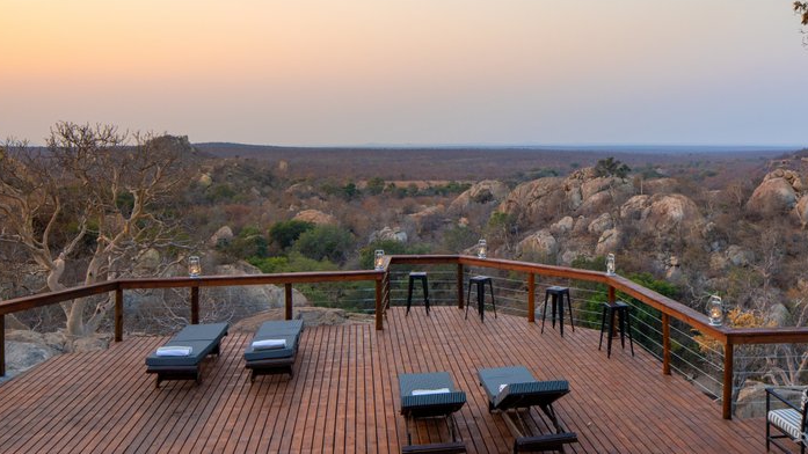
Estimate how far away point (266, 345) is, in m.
5.602
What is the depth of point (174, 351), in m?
5.375
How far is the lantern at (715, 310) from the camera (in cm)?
473.8
